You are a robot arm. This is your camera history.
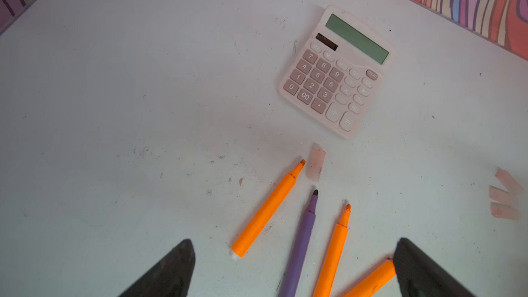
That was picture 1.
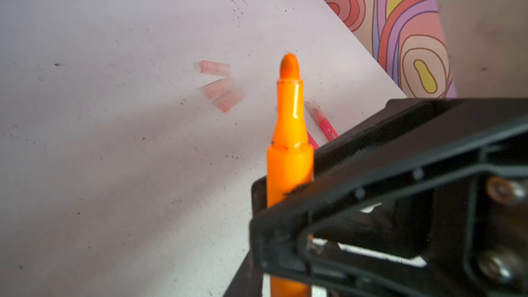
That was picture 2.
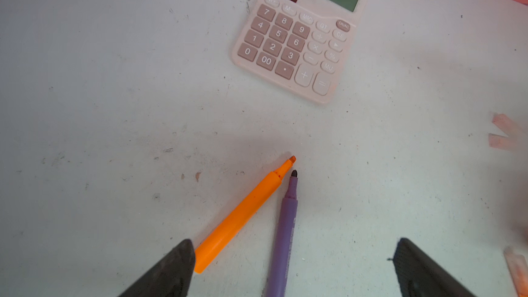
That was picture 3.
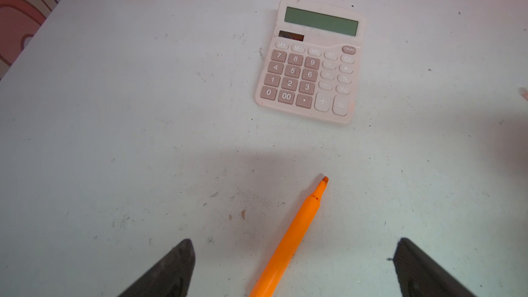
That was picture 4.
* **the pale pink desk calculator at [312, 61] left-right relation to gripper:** Right.
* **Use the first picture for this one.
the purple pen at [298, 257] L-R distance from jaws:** Right 0.6 cm.
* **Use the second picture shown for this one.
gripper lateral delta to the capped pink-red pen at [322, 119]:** Right 4.8 cm.
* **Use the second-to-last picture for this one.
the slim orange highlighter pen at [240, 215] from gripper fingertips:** 9.4 cm.
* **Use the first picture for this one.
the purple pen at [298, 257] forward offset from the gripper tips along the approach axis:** 7.9 cm.
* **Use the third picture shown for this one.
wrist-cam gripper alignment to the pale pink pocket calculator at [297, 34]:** Right 0.6 cm and up 7.8 cm.
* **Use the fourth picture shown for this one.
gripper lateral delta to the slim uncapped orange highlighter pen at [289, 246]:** Left 0.3 cm.
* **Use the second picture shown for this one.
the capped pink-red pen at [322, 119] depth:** 32.1 cm.
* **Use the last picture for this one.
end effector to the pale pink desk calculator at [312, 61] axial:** 20.8 cm.
